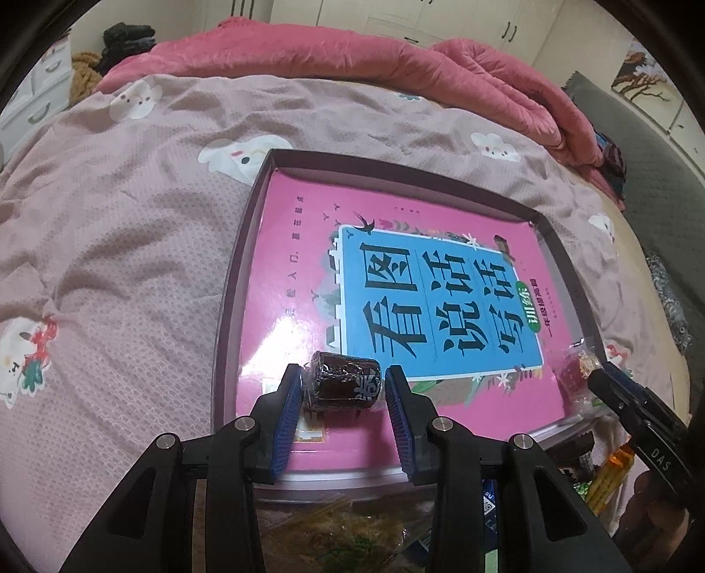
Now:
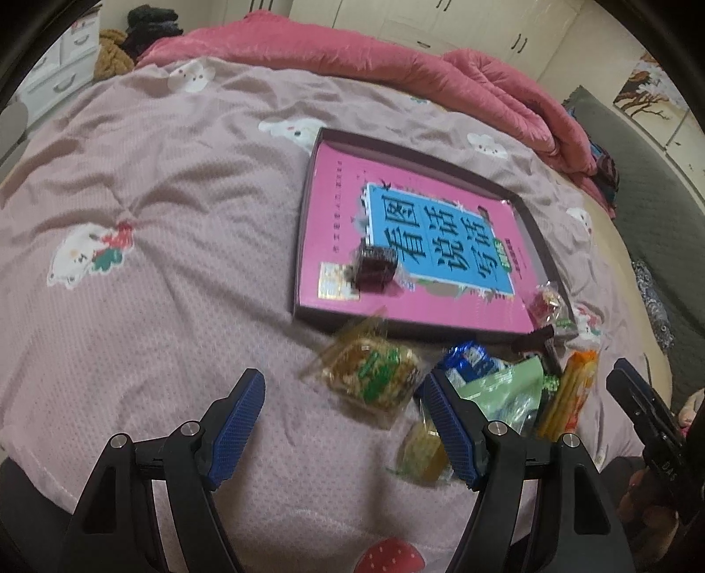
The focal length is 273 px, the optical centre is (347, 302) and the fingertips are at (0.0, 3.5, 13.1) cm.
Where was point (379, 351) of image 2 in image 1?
[342, 540]
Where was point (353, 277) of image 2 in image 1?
[311, 406]
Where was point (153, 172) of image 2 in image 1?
[72, 245]
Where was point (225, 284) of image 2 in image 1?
[132, 434]
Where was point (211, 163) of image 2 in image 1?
[123, 230]
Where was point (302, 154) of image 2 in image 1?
[243, 195]
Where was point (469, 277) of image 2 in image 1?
[488, 360]
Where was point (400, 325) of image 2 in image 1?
[378, 496]
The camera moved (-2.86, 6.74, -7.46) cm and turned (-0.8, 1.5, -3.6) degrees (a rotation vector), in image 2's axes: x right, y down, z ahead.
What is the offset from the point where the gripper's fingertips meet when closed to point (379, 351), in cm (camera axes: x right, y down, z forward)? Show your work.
Same point in image 1: (342, 540)
Lens distortion: too large to triangulate
Depth by eye ≈ 15.3 cm
Right of the camera = (x − centre x) × depth / focal length = (379 − 347) × 15.3 / 273 = 1.8 cm
Down from the camera = (y − centre y) × depth / focal length = (351 − 302) × 15.3 / 273 = 2.7 cm
Offset = (right, down, depth) − fingertips = (1.8, 2.7, 15.3) − (0.0, 3.5, 13.1) = (1.8, -0.8, 2.2) cm
If I closed now, would that point be between the fingertips? no
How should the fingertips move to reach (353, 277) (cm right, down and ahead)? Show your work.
Same point in image 1: (311, 406)
Lens distortion: small
With the camera's turn undone = (311, 406) rotated by (0.8, -1.5, 3.6) degrees = (298, 399)
Disparity in y = 399 − 277 = 122 px
Pixels from centre = 399 − 302 = 97 px
Depth = (focal length × move down − pixels from centre × move ahead) / disparity = (273 × 6.74 − 97 × (-7.46)) / 122 = (1840.02 − (-723.62)) / 122 = 2563.64 / 122 = 21.0 cm
Right of the camera = (x − centre x) × depth / focal length = (353 − 347) × 21.0 / 273 = 0.5 cm
Down from the camera = (y − centre y) × depth / focal length = (277 − 302) × 21.0 / 273 = -1.9 cm
Offset = (right, down, depth) − fingertips = (0.5, -1.9, 21.0) − (0.0, 3.5, 13.1) = (0.5, -5.4, 7.9) cm
If I closed now, would that point be between the fingertips? no
